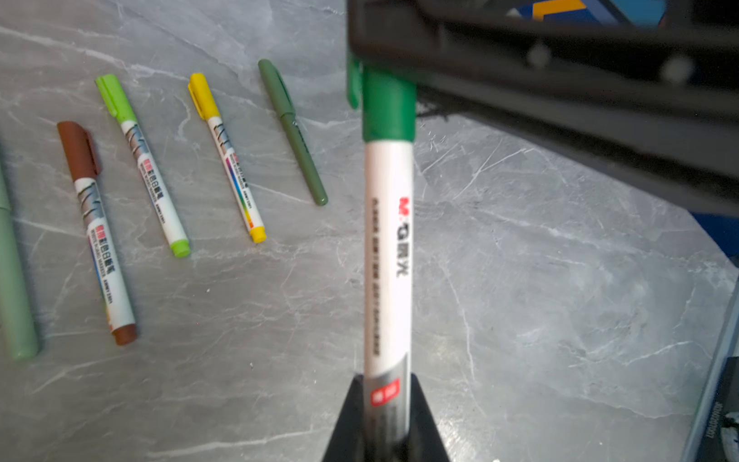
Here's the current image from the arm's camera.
How far away does the white pen near column 387, row 232 sit from the point where this was shot?

Approximately 6.0 centimeters.

How far does the camera sit from the dark green pen cap near column 388, row 105?

Approximately 5.7 centimeters.

is the point at column 597, row 280 behind the point at column 632, row 448 depth-wise

Yes.

Tell me if the point at column 242, row 271 is beyond 40 centimeters from the camera.

No.

What's the distance to the point at column 168, row 56 from the camera position?

Approximately 25.6 centimeters.

Depth to the point at column 107, row 202, please.

Approximately 20.4 centimeters.

